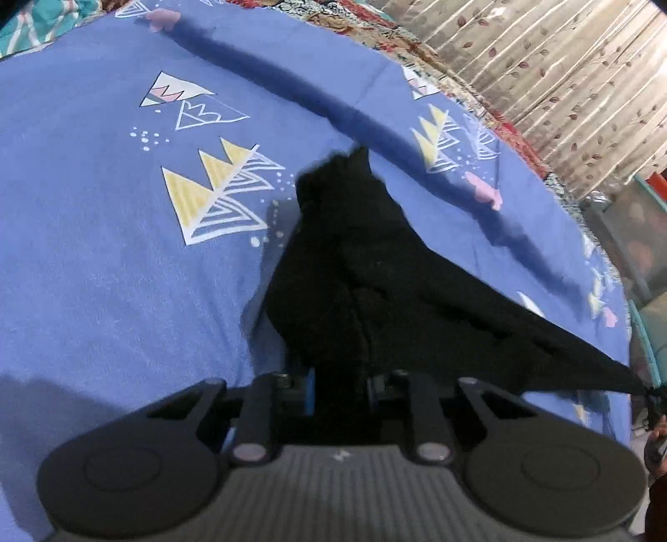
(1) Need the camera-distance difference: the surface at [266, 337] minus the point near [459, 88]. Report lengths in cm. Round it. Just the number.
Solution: -41
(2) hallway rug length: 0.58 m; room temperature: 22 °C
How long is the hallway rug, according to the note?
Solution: 0.58 m
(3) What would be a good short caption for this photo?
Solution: Gripper and black cloth on a bed
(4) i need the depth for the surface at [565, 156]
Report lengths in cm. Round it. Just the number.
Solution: 101
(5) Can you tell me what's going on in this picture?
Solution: A black gripper is at a piece of black fabric over a blue bedsheet printed with white and yellow triangles, with a patterned curtain in the background.
